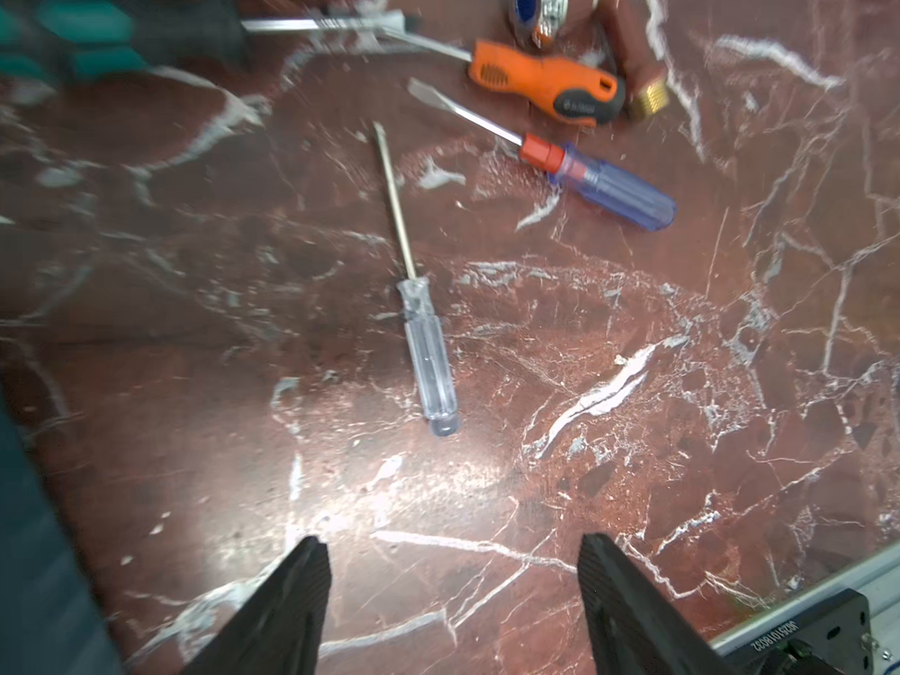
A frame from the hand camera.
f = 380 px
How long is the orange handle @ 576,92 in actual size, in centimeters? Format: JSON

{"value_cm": 8.2}

